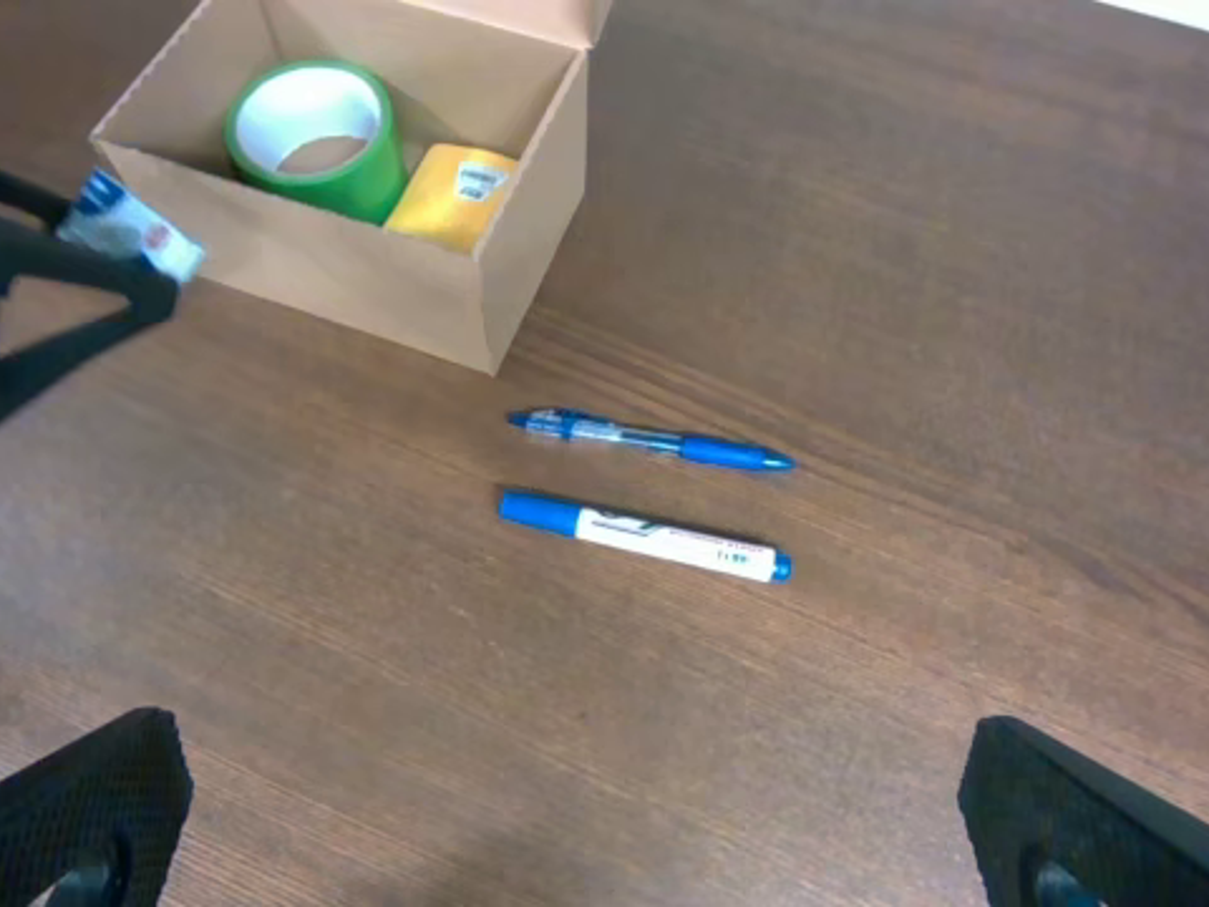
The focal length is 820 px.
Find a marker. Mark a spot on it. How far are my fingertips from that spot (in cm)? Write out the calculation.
Where the fingertips would meet: at (575, 751), depth ≈ 9.5 cm
Marker: at (681, 545), depth ≈ 38.1 cm
Forward = object depth - fingertip depth = 38.1 - 9.5 = 28.6 cm
Right of the fingertips ≈ 4.9 cm
Down from the fingertips ≈ 0.9 cm
Distance = sqrt(forward^2 + right^2 + down^2) = sqrt(28.6^2 + 4.9^2 + 0.9^2) = 29.0 cm
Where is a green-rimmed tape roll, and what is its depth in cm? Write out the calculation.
Location: (318, 99)
Opposite edges: (238, 106), (401, 156)
Apparent size = sqrt((401 - 238)^2 + (156 - 106)^2) = 170 px
Actual size ≈ 9.3 cm
Depth = focal length * actual size / apparent size = 820 * 9.3 / 170 = 44.9 cm
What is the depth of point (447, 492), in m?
0.405
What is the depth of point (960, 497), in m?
0.407
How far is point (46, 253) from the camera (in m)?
0.226
